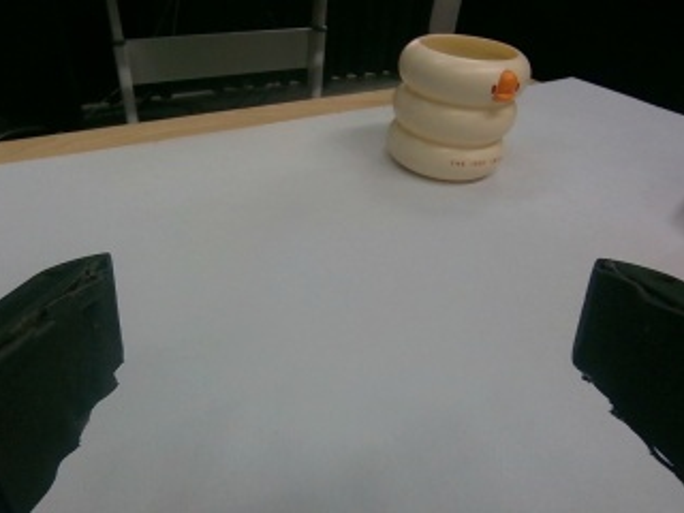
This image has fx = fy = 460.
distance camera the spot at 118,52
A rough figure will do. The estimated depth of the spot at 118,52 from the camera is 146 centimeters.
how far between the spot at 464,26 and the spot at 118,52
A rough figure will do. The spot at 118,52 lies at a distance from the spot at 464,26 of about 113 centimeters.
Using depth, how far is the spot at 670,372 from the spot at 338,456? A rough figure will do. The real-world distance between the spot at 670,372 and the spot at 338,456 is approximately 15 centimeters.
Now determine: the spot at 488,482 or the spot at 360,88, which is farther from the camera? Depth comparison of the spot at 488,482 and the spot at 360,88: the farther is the spot at 360,88.
How far does the camera sit from the spot at 338,456? A rough figure will do. The spot at 338,456 has a depth from the camera of 20 centimeters.
Please tell me the depth of the spot at 670,372 as seen from the camera. A rough figure will do. The distance from the camera to the spot at 670,372 comes out to 8 centimeters.
